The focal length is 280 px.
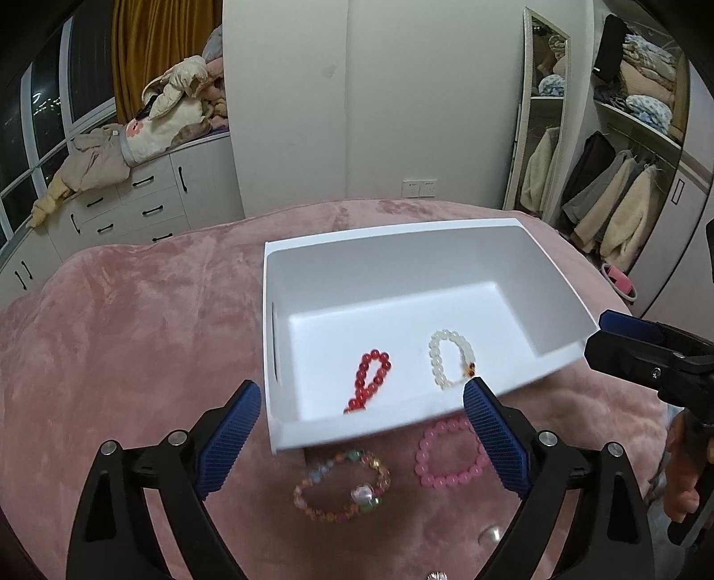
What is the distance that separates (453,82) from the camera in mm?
759

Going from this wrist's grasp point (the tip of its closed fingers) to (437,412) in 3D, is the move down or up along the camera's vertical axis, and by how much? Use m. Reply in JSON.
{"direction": "down", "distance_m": 0.027}

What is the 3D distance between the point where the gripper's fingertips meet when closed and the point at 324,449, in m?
0.130

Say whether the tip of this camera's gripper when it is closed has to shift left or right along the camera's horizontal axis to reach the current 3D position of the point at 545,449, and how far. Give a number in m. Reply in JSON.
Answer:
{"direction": "right", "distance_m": 0.055}

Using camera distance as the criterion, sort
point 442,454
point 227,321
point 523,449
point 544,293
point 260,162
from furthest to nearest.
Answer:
1. point 260,162
2. point 227,321
3. point 544,293
4. point 442,454
5. point 523,449

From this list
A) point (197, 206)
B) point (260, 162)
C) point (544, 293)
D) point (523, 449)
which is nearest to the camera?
point (523, 449)

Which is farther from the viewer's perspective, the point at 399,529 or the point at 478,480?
the point at 478,480

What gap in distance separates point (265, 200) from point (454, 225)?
2.743ft

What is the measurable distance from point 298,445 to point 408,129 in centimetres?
112.4

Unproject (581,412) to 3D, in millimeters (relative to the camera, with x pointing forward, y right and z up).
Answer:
(219, 253, -119)

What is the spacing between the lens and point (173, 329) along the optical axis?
275mm

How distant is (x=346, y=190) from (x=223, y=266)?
0.829 metres

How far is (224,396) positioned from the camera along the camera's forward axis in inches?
9.18

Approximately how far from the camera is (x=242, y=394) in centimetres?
9.5

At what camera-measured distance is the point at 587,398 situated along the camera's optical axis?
0.230m

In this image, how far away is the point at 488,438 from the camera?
8.3 centimetres

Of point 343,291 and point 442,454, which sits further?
point 343,291

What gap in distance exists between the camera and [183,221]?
113.1cm

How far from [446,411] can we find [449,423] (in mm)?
100

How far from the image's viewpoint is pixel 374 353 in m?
0.278

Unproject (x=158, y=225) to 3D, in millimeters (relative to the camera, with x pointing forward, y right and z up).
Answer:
(1092, -1040, 422)

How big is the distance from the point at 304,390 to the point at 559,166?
1.821m

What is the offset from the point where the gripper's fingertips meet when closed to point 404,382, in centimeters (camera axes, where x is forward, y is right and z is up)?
(13.1, 4.4, -3.9)

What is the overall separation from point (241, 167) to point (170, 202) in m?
0.581

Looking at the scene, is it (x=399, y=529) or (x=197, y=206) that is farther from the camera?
(x=197, y=206)

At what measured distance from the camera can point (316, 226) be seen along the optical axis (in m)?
0.411

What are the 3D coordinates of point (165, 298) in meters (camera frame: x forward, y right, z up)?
(0.304, -0.263, 0.013)
